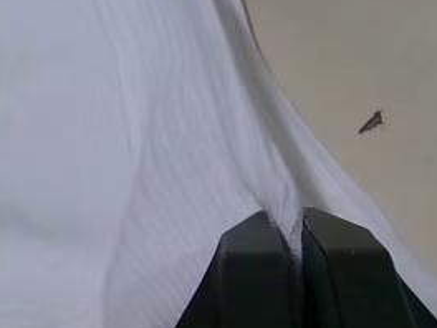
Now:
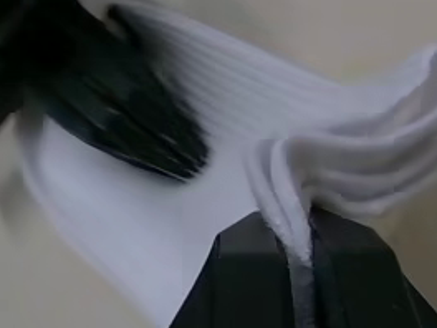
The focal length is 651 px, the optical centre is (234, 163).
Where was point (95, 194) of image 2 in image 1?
[62, 49]
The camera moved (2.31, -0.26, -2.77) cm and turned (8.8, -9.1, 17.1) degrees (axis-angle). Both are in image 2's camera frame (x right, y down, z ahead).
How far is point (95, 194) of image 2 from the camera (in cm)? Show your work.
In image 1: (62, 49)
Lens distortion: small
Without the rotation = (62, 49) rotated by (-8.8, 9.1, -17.1) degrees = (159, 189)
Parallax in x = 159 - 95 = 64 px
Pixels from centre = 159 - 234 = -75 px
Depth = (focal length * move right - pixels from centre * move ahead) / parallax = (651 * 2.31 - (-75) * (-2.77)) / 64 = (1503.81 - 207.75) / 64 = 1296.06 / 64 = 20.3 cm
